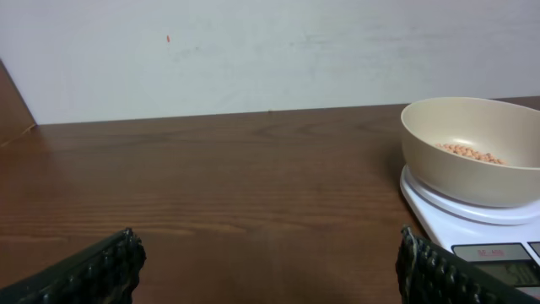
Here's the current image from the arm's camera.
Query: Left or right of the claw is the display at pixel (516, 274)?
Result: right
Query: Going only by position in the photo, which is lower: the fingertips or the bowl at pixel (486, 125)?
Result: the fingertips
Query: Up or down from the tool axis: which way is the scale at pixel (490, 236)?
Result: down
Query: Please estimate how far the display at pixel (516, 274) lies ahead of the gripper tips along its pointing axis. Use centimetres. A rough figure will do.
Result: 9 cm
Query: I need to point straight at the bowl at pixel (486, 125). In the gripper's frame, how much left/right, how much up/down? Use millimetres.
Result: right: 277 mm, down: 51 mm
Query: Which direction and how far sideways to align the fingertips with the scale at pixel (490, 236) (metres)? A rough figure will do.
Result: right: 0.21 m
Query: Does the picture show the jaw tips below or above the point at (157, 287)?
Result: above
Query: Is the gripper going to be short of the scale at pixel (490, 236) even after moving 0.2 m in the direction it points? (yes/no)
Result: no
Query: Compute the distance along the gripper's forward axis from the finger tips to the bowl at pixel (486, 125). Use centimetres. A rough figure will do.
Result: 26 cm
